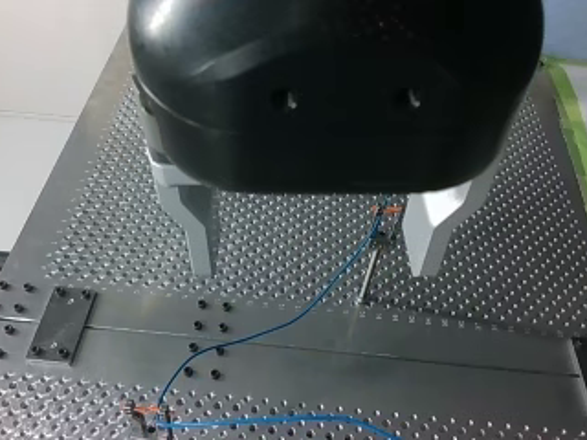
Input: What's the camera depth reading for the post seen at x=373, y=263? Give it in centimetres. No need to be exact. Tell me briefly.
Output: Maybe 65 cm.
Input: For point x=578, y=66 and point x=96, y=332, how much farther from the camera is the first? Give it in centimetres. No need to be exact. Tell me briefly.
Output: Point x=578, y=66 sits 49 cm further back.
Input: Checking: how far is point x=545, y=99 from my camera right now? Give it in centimetres. No need to be exact. Tell me briefly.
Output: It's 103 cm away.
Input: Determine whether point x=520, y=413 is located at a distance greater than 43 cm from the camera. Answer yes or no.
Output: yes
Input: hey which is further back, point x=503, y=279 or point x=565, y=48
Tell me briefly.
Output: Point x=565, y=48 is more distant.
Input: Estimate the camera's range to point x=88, y=266. Give it in centimetres. No need to be exact. Tell me briefly.
Output: Close to 70 cm.
